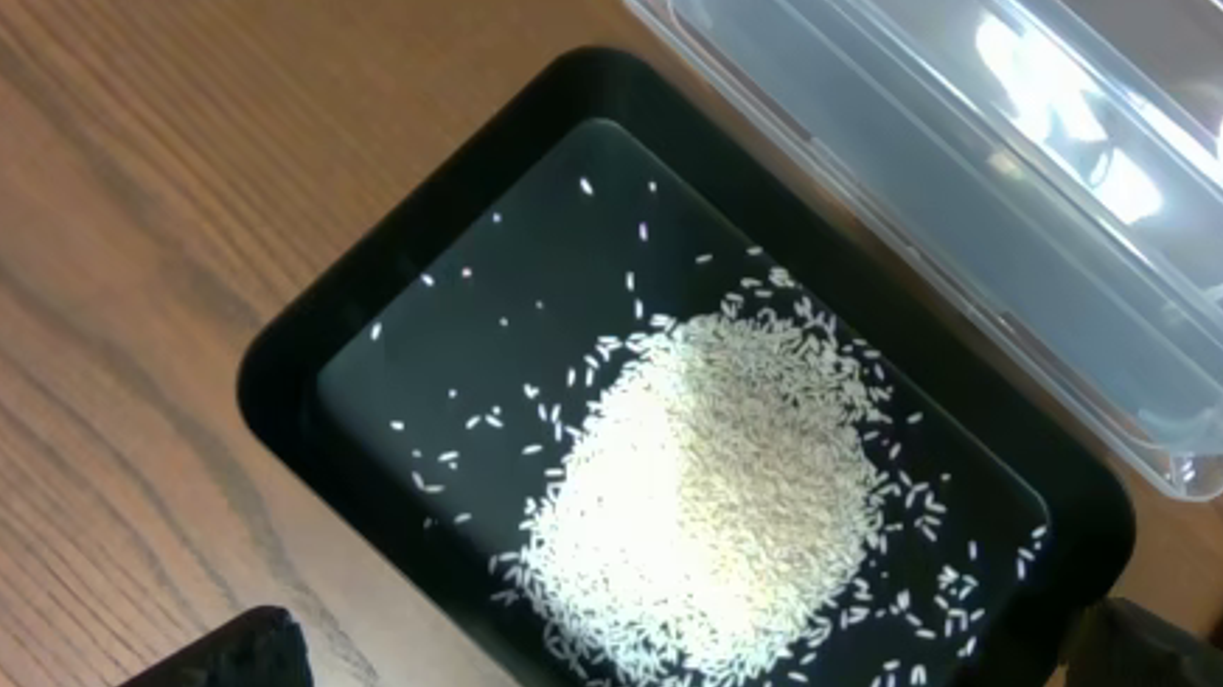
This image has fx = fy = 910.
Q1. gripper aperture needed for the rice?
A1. Around 0.115 meters, I'd say.

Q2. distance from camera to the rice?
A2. Approximately 0.341 meters.

